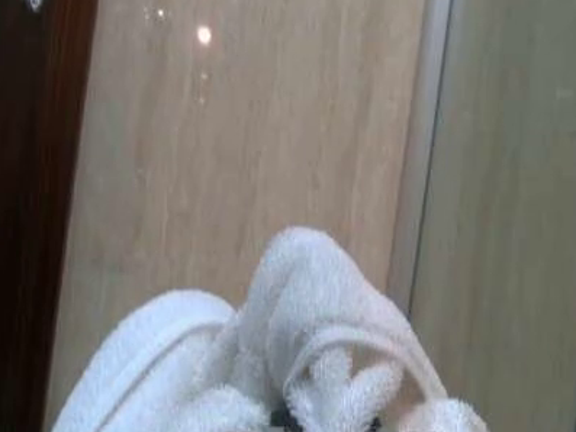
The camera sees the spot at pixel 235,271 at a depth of 76 centimetres.
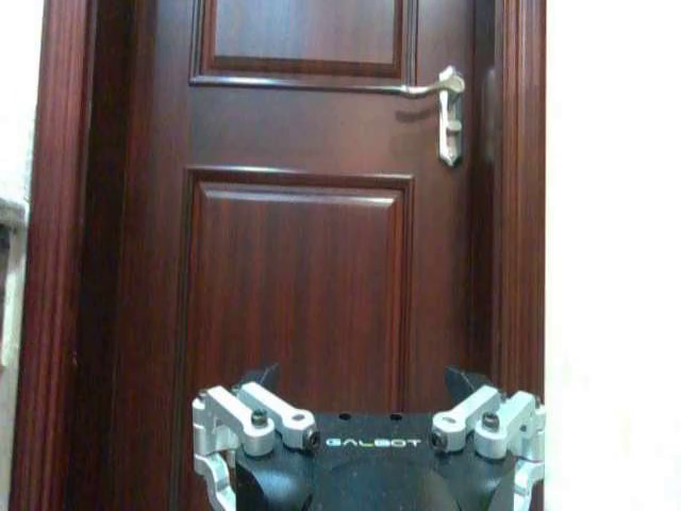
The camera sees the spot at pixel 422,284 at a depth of 67 centimetres.
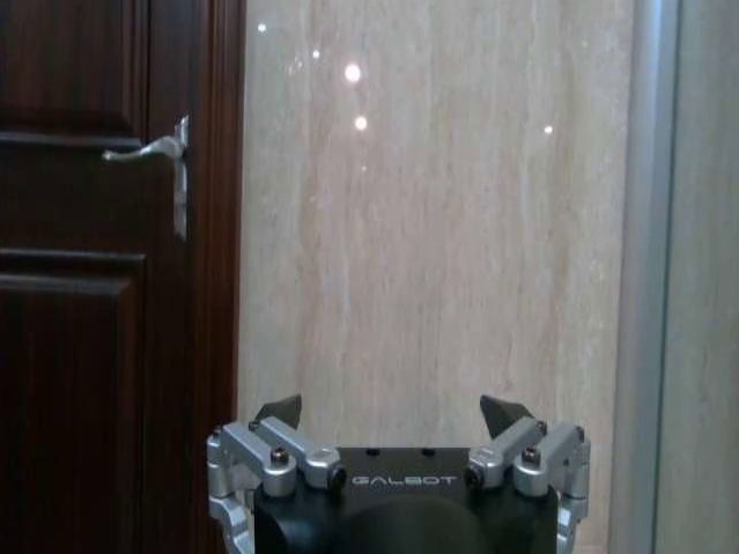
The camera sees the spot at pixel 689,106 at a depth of 45 centimetres.
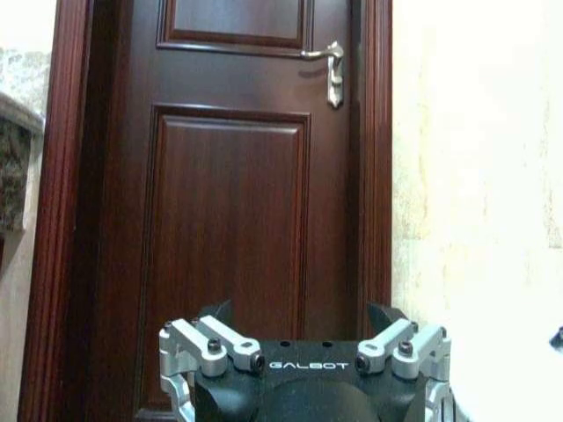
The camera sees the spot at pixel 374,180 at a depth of 70 centimetres.
